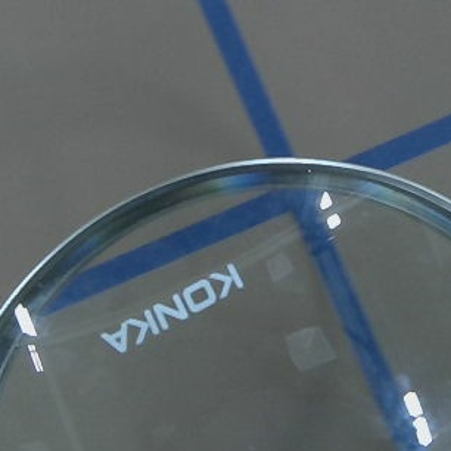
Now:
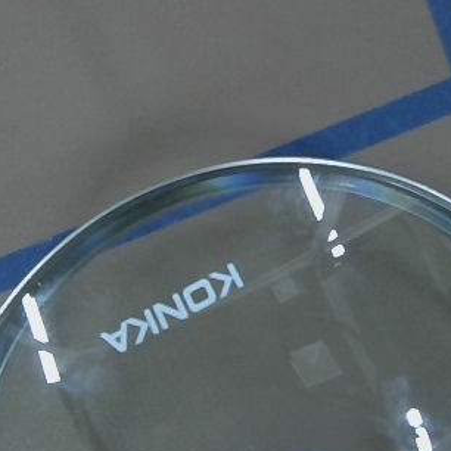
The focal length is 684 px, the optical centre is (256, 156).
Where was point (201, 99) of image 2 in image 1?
[100, 201]
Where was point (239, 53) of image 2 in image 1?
[129, 165]
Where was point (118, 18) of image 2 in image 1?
[35, 141]
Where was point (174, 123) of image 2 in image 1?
[80, 220]
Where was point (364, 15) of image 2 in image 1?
[225, 134]
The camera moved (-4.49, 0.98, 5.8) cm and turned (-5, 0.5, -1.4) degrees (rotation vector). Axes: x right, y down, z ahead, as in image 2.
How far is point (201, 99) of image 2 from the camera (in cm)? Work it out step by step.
In image 1: (100, 201)
Lens distortion: small
Corrected for the turn = (100, 201) rotated by (5, -0.5, 1.4) degrees = (94, 137)
Shift in x = 94 - 201 = -107 px
Pixels from centre = 94 - 256 = -162 px
Depth = (focal length * move right - pixels from centre * move ahead) / shift = (684 * (-4.49) - (-162) * 5.8) / (-107) = (-3071.16 - (-939.6)) / (-107) = -2131.56 / (-107) = 19.9 cm
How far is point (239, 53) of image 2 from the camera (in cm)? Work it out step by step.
In image 1: (129, 165)
Lens distortion: small
Corrected for the turn = (129, 165) rotated by (5, -0.5, 1.4) degrees = (123, 102)
Shift in x = 123 - 239 = -116 px
Pixels from centre = 123 - 256 = -133 px
Depth = (focal length * move right - pixels from centre * move ahead) / shift = (684 * (-4.49) - (-133) * 5.8) / (-116) = (-3071.16 - (-771.4)) / (-116) = -2299.76 / (-116) = 19.8 cm
